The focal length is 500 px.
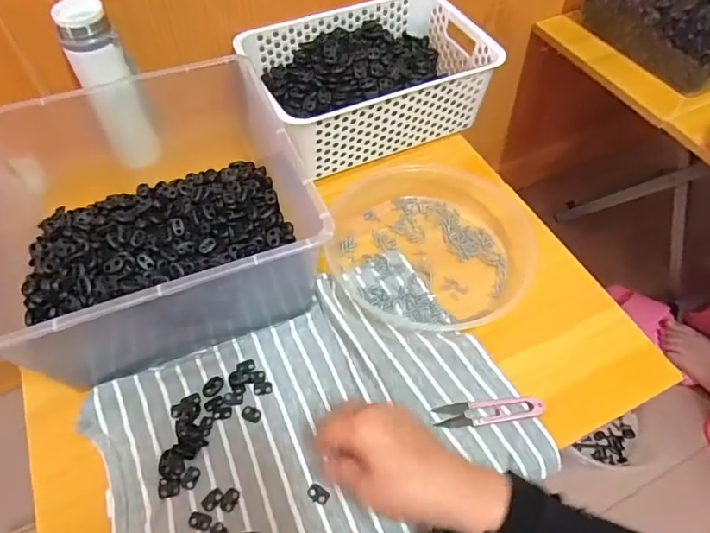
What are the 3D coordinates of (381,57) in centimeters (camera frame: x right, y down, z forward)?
(3.7, -29.4, 69.9)

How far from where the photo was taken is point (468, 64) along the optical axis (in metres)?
0.698

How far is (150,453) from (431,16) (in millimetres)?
676

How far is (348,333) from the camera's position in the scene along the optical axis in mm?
513

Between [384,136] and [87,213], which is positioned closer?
[87,213]

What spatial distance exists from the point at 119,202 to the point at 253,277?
0.189 metres

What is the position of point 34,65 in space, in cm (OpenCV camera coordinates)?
(-37.6, -23.5, 57.7)

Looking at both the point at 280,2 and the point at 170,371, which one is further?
the point at 280,2

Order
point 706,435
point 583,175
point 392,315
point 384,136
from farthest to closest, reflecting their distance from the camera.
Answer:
1. point 583,175
2. point 706,435
3. point 384,136
4. point 392,315

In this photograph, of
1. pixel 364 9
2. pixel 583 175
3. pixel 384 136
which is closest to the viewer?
pixel 384 136

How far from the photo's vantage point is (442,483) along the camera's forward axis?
1.126 ft

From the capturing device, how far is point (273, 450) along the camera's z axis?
0.458 m

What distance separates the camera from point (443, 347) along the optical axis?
20.17 inches

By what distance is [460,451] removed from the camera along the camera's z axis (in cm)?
45.9

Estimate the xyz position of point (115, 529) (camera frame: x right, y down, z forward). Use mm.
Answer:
(-200, 218, 418)

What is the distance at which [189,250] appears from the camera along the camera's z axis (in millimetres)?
546

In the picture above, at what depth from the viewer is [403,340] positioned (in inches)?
20.35

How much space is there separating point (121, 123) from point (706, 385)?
1.105 m

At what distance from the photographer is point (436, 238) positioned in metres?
0.597

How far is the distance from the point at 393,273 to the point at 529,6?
0.611 meters

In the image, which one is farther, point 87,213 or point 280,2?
point 280,2

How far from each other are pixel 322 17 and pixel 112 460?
1.963 ft

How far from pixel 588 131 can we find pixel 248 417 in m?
1.032
